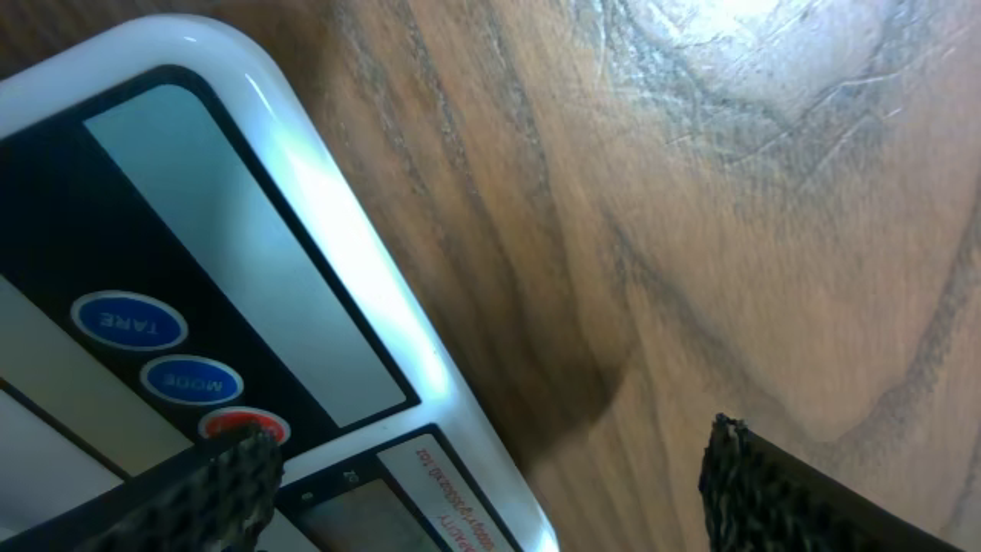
(1) Is the white scale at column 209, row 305 at a distance of less than 5.2 in from the tips of the gripper fingers?
Solution: Yes.
